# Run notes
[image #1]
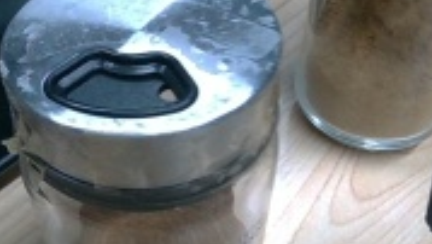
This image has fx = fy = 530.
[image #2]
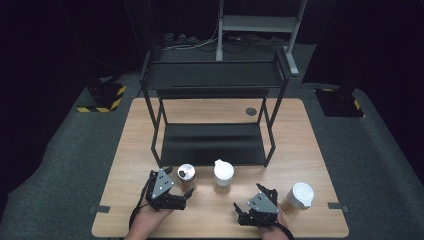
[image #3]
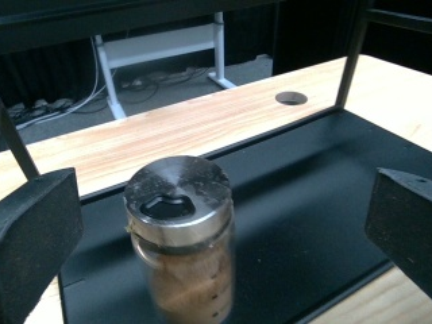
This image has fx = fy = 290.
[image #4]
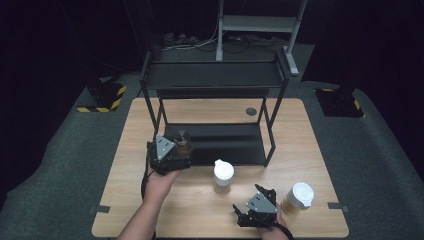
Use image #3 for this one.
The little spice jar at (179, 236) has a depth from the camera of 12.9 centimetres.
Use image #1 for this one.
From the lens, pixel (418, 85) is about 20.9 centimetres away.
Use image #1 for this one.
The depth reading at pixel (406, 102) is 21.4 centimetres.
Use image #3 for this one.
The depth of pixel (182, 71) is 205.8 centimetres.
